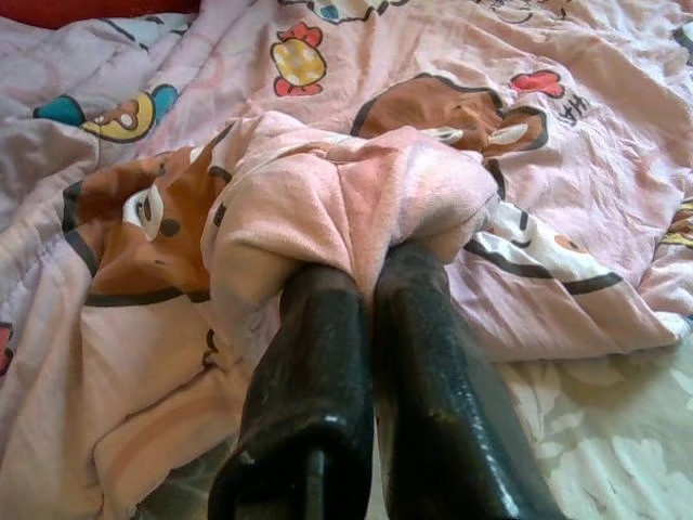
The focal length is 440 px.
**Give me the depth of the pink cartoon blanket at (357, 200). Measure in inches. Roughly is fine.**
3 inches

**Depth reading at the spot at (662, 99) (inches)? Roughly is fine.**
19 inches

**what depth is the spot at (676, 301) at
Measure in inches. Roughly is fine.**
14 inches

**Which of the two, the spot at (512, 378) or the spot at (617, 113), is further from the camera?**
The spot at (617, 113)

